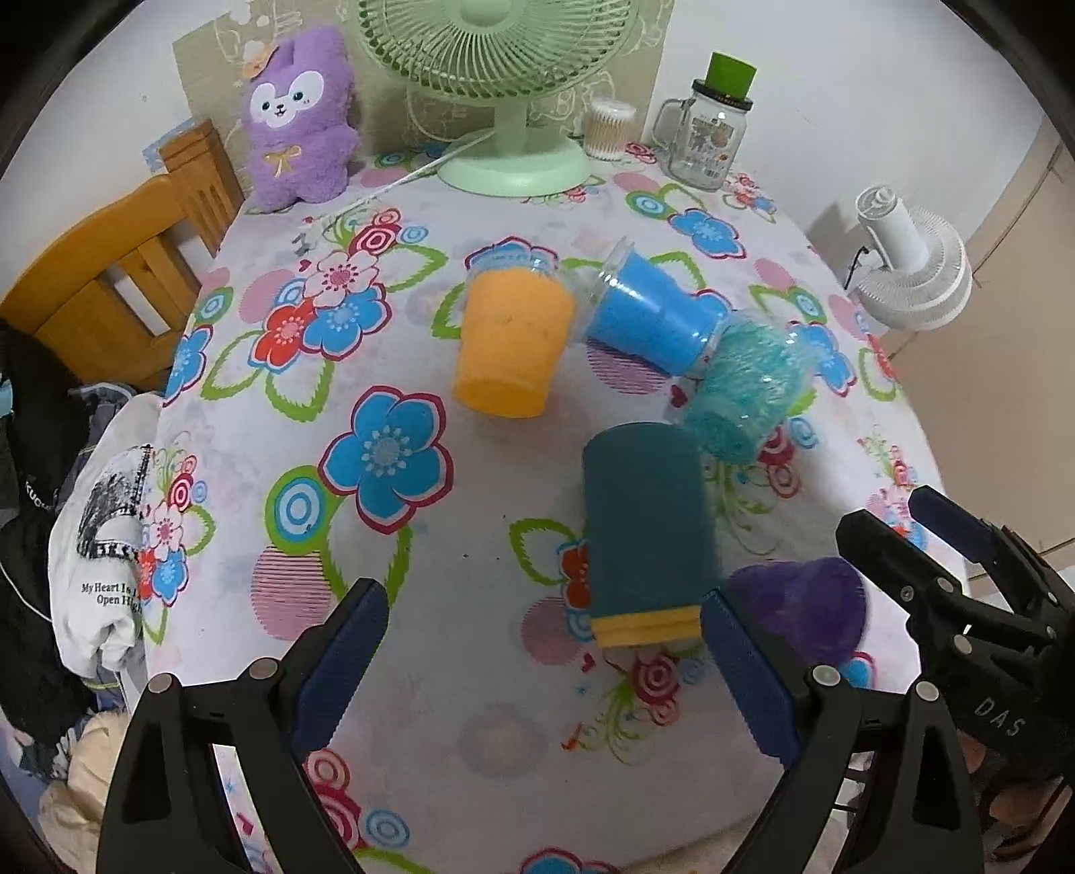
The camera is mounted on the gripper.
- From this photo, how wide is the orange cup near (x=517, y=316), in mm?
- 58mm
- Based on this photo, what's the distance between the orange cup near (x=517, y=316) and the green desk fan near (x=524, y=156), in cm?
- 29.4cm
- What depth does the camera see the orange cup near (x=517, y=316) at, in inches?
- 8.3in
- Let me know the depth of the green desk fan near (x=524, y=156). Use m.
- 0.354m
